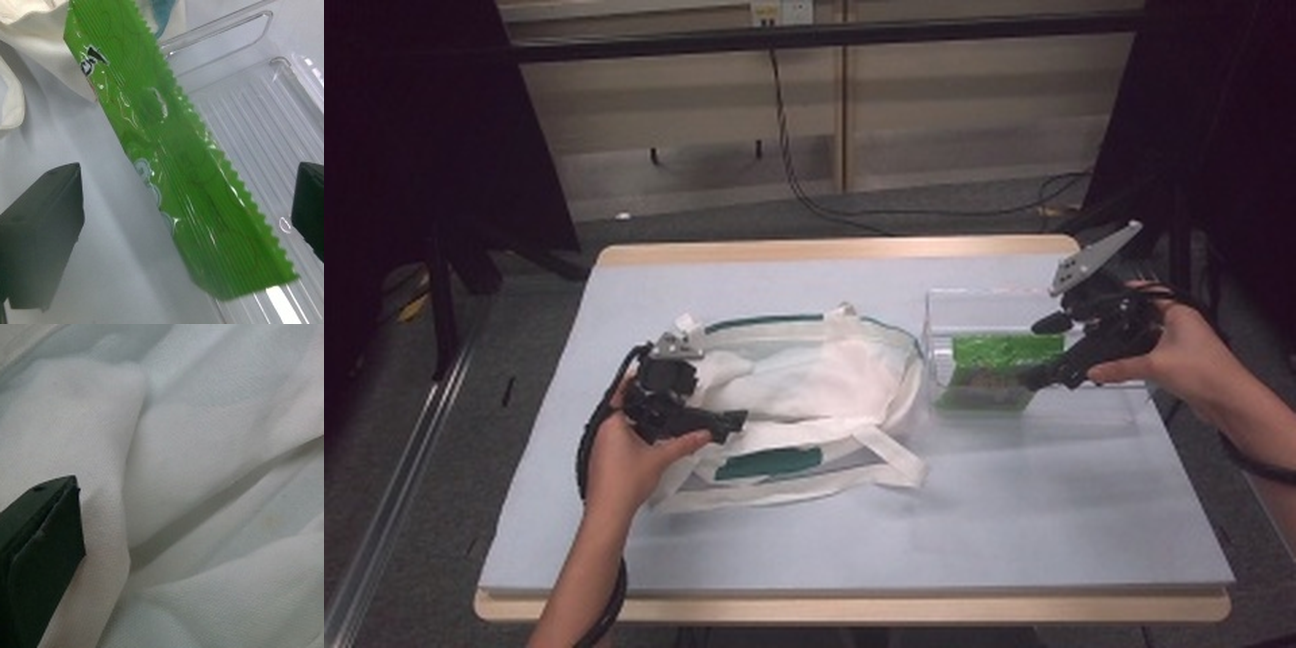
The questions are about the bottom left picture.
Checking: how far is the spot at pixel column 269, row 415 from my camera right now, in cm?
16.0 cm

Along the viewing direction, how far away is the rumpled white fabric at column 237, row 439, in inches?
6.1 in

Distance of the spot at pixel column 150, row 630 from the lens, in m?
0.126 m

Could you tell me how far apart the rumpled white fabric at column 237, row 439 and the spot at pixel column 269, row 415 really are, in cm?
2.0 cm

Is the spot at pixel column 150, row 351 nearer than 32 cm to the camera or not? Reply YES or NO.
YES

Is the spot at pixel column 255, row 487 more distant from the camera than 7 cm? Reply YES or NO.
YES

